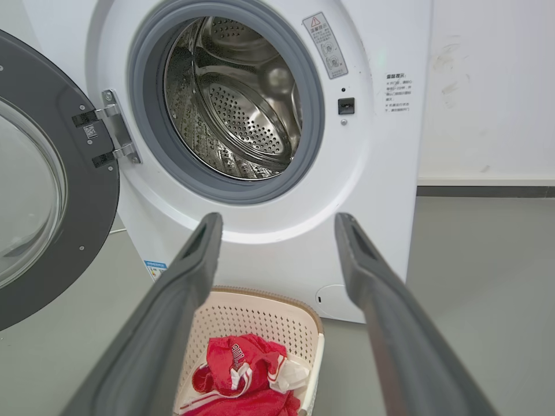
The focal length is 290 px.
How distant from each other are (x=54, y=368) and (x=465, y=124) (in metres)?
1.317

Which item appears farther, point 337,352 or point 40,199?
point 337,352

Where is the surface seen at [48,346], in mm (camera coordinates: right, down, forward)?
(-602, 365, 723)

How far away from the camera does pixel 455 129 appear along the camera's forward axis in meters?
0.898

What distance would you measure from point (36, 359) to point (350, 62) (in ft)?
3.166

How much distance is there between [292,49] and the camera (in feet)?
1.254

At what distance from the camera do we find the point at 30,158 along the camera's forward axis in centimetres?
41.6

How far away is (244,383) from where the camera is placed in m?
0.465

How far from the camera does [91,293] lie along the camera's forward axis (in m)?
0.878

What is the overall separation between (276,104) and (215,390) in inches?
28.03

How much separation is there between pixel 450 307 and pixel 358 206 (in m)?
0.405

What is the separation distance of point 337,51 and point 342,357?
1.862 ft

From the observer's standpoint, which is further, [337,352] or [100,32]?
[337,352]

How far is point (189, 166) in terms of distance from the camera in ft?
1.916

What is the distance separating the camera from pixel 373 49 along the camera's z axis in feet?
1.123

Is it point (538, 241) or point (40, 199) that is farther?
point (538, 241)

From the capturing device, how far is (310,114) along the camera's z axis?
421 mm

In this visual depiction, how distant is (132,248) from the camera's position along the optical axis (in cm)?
104.4

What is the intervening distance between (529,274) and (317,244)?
58.4cm

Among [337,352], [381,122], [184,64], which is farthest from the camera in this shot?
[184,64]

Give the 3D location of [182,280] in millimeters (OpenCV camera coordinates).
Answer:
(-27, 21, 82)

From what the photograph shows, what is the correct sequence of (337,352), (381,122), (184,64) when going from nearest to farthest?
(381,122), (337,352), (184,64)

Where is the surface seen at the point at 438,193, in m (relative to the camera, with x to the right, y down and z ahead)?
(0.569, -0.051, 1.018)
